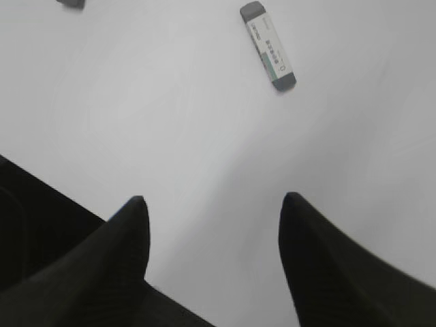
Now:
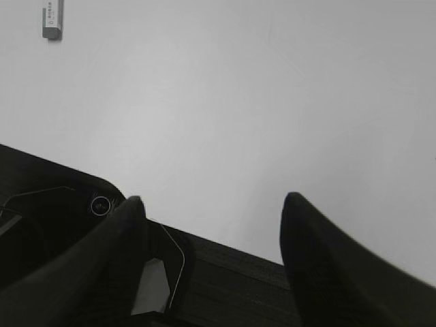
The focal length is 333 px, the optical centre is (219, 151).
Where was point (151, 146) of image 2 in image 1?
[175, 194]
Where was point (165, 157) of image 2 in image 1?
[191, 212]
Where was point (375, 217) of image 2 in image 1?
out of view
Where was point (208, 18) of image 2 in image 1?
[300, 35]
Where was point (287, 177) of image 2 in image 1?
hidden
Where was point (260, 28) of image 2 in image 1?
[368, 69]
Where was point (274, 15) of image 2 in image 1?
[393, 54]
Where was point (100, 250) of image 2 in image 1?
on the gripper
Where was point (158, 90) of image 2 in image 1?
[203, 121]
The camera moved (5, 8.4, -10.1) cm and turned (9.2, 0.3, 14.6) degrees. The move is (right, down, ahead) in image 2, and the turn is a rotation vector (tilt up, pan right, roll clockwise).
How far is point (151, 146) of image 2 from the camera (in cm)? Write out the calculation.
Same point in image 1: (175, 194)
Lens distortion: small
Without the rotation = (175, 194) rotated by (-9.2, -0.3, -14.6) degrees = (191, 260)
Shift in y = 260 - 146 = 114 px
Pixels from centre = 260 - 151 = 109 px
Depth = (focal length * move down - pixels from centre * move ahead) / shift = (333 * 8.4 - 109 * (-10.1)) / 114 = (2797.2 - (-1100.9)) / 114 = 3898.1 / 114 = 34.2 cm
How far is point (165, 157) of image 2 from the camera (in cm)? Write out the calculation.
Same point in image 1: (191, 212)
Lens distortion: small
Without the rotation = (191, 212) rotated by (-9.2, -0.3, -14.6) degrees = (212, 275)
Shift in y = 275 - 157 = 118 px
Pixels from centre = 275 - 151 = 124 px
Depth = (focal length * move down - pixels from centre * move ahead) / shift = (333 * 8.4 - 124 * (-10.1)) / 118 = (2797.2 - (-1252.4)) / 118 = 4049.6 / 118 = 34.3 cm
